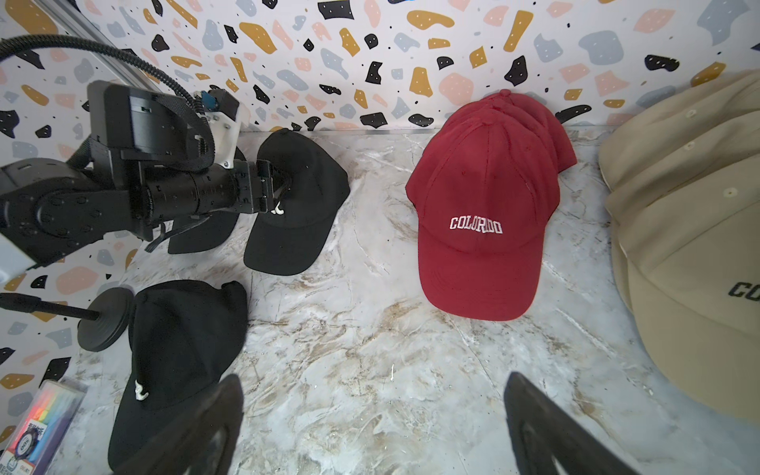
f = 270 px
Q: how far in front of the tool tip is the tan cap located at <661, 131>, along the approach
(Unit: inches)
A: 10.9
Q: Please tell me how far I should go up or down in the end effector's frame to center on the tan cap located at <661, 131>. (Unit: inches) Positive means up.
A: 2.0
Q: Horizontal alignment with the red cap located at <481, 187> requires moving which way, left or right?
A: right
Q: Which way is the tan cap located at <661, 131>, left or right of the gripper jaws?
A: right
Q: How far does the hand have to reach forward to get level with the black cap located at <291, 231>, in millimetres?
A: 361
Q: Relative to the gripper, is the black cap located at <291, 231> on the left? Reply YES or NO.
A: YES
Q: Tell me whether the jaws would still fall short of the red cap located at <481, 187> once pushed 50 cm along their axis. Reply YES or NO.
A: NO
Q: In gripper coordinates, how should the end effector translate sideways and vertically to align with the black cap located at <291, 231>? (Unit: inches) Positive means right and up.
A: (-5.9, -4.6)
